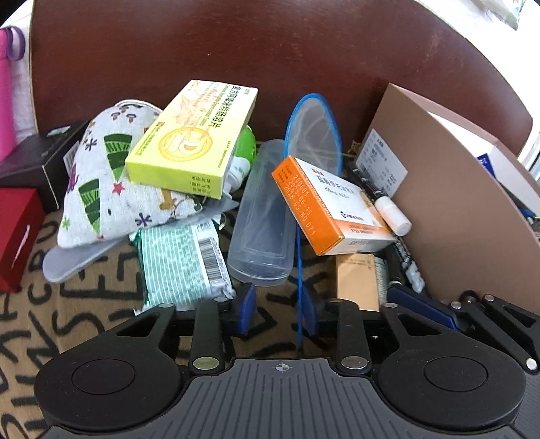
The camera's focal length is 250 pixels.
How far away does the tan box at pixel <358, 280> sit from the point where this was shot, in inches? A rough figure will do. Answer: Around 7in.
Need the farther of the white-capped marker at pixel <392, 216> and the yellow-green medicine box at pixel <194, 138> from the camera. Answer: That's the white-capped marker.
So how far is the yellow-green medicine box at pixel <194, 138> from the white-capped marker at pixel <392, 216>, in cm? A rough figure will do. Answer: Around 18cm, point to point.
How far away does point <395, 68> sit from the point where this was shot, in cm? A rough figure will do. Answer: Point <395, 68> sits about 22cm away.
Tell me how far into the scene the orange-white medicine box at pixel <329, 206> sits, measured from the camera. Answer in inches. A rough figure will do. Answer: The camera is 6in from the orange-white medicine box at pixel <329, 206>.
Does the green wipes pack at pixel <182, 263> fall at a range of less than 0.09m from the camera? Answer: no
